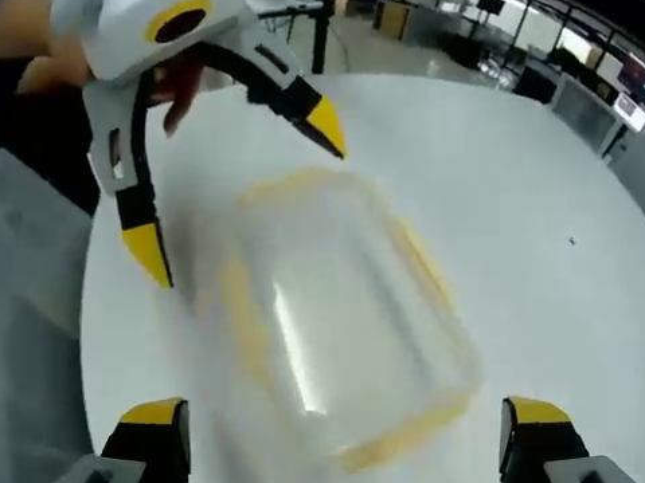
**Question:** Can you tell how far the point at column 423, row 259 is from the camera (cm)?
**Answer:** 25.3 cm.

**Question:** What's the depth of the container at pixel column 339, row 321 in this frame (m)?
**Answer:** 0.213 m or so.

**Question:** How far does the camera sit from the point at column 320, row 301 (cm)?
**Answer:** About 22.2 cm.

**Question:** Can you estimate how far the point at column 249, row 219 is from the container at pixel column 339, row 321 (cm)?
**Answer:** Roughly 13.0 cm in a straight line.

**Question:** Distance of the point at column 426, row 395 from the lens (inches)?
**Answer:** Around 7.0 in.

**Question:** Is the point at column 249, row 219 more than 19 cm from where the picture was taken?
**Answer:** yep

